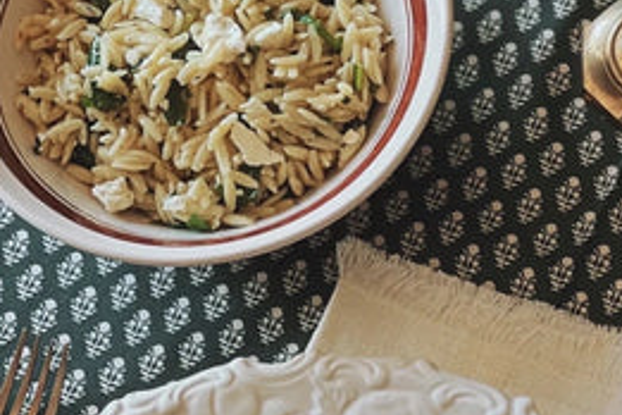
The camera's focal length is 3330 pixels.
A straight line from the orzo salad located at x=208, y=65 to the linen napkin located at x=530, y=363 would be 0.17 metres long.
The camera is separated from pixel x=153, y=191 by 1.31 metres.
The range from the camera to pixel x=156, y=51 is 1.31 metres.
The scene depth at the linen napkin located at x=530, y=363 is 1.32 metres.
